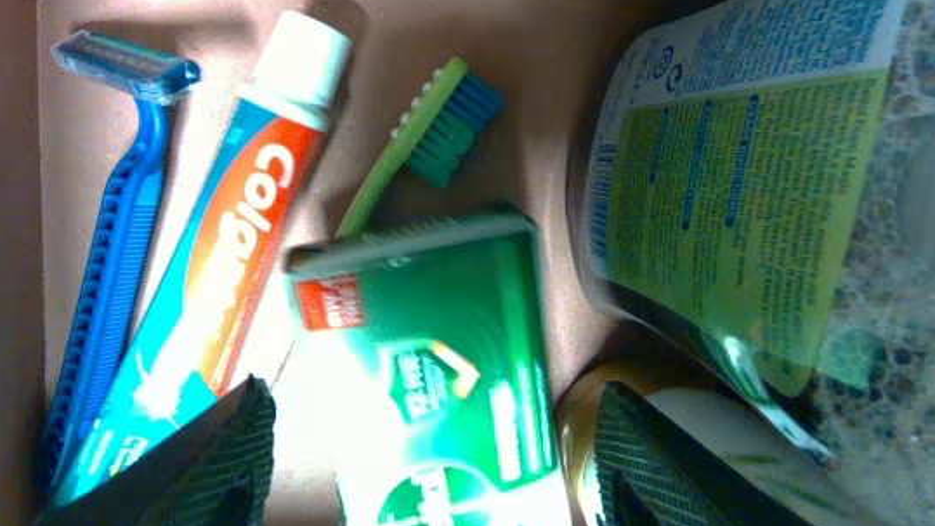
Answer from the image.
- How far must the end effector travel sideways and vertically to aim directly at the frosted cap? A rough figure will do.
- left: 1 in, up: 2 in
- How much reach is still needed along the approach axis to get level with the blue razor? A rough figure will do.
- approx. 2 in
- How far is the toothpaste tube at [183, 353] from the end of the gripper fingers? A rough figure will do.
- approx. 3 in
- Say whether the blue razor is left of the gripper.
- yes
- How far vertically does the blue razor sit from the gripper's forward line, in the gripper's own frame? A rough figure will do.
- up: 2 in
